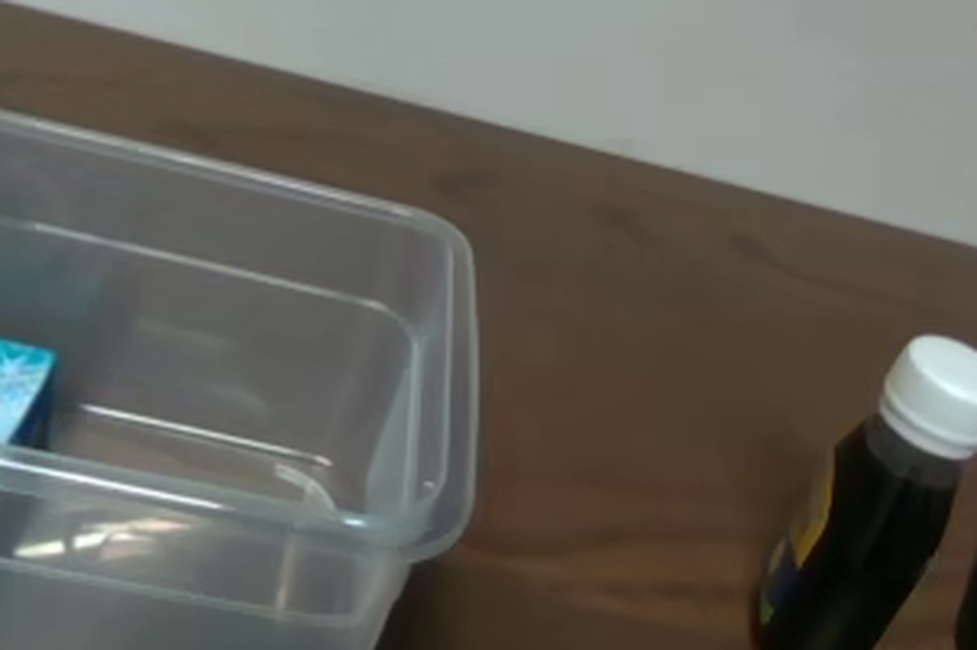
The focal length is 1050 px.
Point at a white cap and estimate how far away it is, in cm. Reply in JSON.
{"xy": [949, 386], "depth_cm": 27.8}
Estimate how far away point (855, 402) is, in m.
0.47
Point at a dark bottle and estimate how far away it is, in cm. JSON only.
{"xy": [855, 548], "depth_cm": 29.6}
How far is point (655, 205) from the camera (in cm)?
58.7
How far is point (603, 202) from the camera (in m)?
0.57
